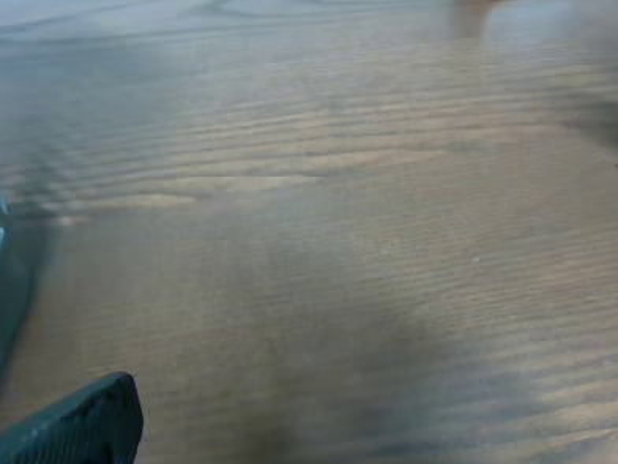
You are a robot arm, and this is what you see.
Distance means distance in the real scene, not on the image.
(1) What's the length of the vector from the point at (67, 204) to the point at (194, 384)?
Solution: 150 millimetres
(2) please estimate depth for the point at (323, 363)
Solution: 233 millimetres
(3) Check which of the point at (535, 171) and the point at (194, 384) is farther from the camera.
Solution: The point at (535, 171)
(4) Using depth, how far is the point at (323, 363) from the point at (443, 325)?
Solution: 59 millimetres
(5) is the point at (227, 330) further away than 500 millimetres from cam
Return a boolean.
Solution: False
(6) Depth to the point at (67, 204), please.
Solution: 322 millimetres
